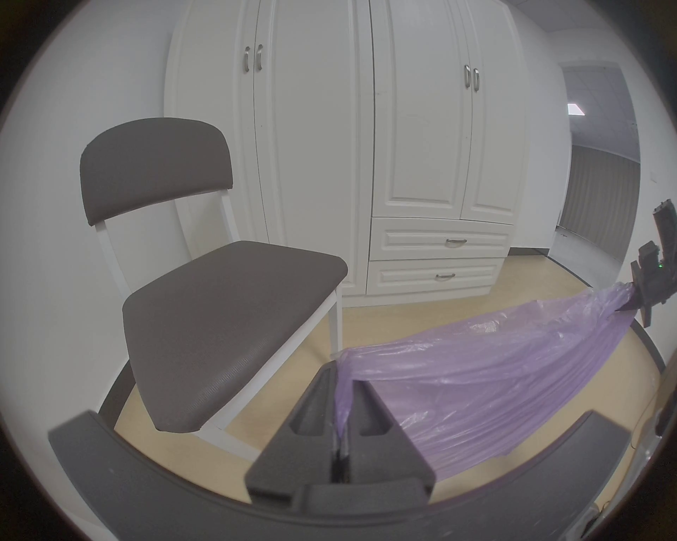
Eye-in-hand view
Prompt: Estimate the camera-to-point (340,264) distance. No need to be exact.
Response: I'd say 359 millimetres.

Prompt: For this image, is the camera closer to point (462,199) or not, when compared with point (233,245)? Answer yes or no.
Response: no

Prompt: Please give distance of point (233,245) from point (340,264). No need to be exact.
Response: It comes to 314 millimetres.

